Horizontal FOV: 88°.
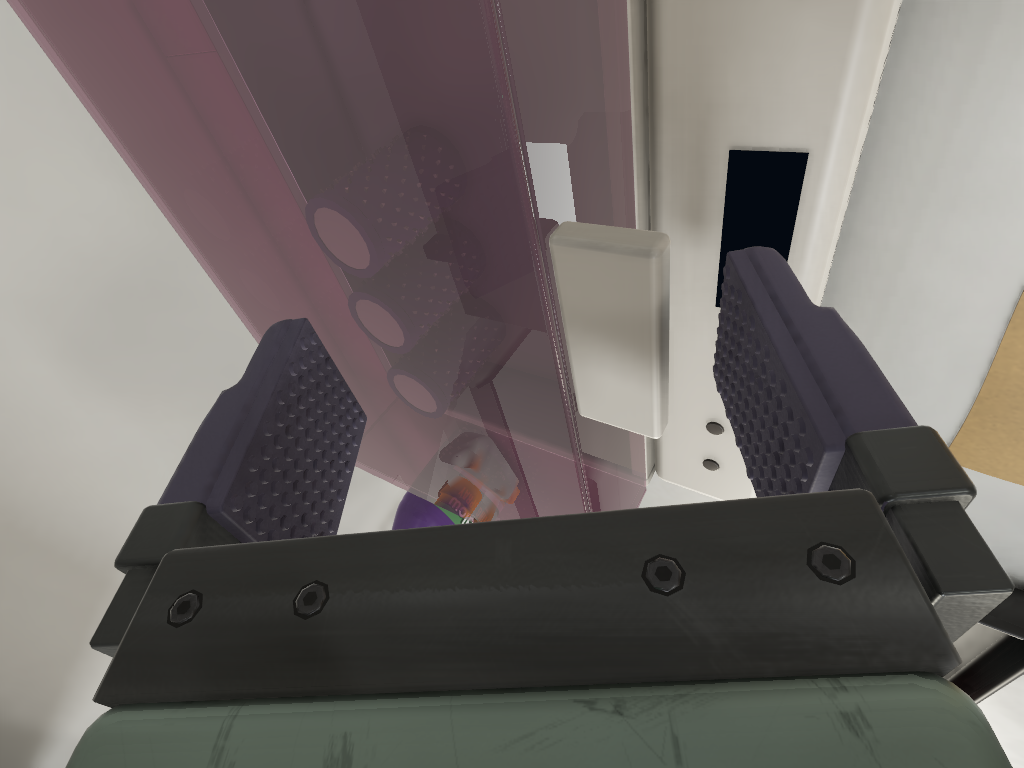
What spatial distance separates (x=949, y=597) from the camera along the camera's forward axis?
60 mm

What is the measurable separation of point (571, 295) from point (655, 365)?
0.025m

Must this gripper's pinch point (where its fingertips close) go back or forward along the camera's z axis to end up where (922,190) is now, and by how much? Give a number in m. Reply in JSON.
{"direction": "forward", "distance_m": 0.029}

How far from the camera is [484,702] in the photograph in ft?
0.178

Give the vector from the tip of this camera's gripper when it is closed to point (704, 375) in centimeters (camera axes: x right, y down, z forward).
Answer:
(6.8, 0.6, 6.0)

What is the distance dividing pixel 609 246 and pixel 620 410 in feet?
0.165

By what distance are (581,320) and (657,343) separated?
0.72 inches

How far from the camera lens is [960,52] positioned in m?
0.135

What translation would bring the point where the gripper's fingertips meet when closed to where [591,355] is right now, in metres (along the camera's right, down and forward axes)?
(0.018, 0.002, 0.000)

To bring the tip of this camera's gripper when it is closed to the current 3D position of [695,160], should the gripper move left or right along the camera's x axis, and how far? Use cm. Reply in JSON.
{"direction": "right", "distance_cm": 4.6}

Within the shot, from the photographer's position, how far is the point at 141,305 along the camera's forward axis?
0.331 m

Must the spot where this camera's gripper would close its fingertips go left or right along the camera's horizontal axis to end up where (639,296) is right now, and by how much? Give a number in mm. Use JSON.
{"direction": "right", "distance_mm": 25}

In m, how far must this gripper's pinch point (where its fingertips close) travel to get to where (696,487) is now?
0.151

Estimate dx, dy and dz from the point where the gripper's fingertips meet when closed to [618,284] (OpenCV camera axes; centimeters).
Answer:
(2.0, -1.2, -2.1)

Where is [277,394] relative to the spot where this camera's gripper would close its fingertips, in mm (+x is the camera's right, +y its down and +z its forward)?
(-50, 11, -22)

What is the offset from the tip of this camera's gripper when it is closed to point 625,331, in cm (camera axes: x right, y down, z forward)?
(2.4, -0.3, -1.2)

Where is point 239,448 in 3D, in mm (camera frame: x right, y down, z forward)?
(-51, 12, 98)

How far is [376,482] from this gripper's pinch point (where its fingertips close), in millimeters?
465

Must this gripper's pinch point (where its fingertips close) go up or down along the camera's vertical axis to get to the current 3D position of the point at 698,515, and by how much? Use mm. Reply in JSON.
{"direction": "down", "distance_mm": 25}

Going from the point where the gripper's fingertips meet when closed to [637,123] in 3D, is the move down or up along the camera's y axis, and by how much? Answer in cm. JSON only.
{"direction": "up", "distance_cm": 5.8}
